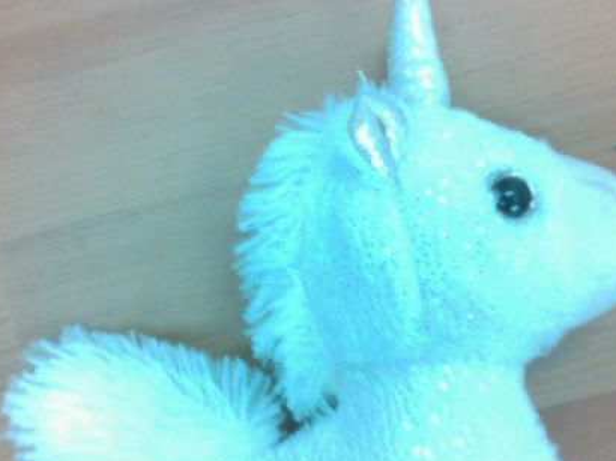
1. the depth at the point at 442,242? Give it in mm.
About 217 millimeters
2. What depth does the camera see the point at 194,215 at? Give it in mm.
About 271 millimeters
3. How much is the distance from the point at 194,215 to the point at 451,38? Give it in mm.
About 93 millimeters
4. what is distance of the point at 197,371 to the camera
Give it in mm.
About 245 millimeters
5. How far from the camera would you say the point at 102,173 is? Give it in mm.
About 271 millimeters
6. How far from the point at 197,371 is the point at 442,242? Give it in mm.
About 77 millimeters
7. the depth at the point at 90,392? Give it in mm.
About 241 millimeters
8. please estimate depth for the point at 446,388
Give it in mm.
About 218 millimeters
